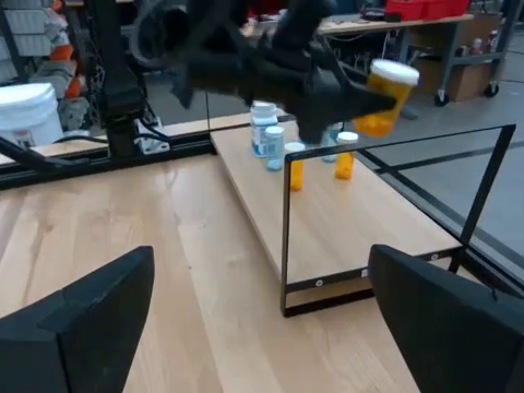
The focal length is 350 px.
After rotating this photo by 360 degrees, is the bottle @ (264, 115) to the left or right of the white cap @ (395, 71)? left
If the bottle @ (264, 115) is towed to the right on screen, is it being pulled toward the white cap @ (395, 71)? yes
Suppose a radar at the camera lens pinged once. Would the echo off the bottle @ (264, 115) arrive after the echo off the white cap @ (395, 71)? yes
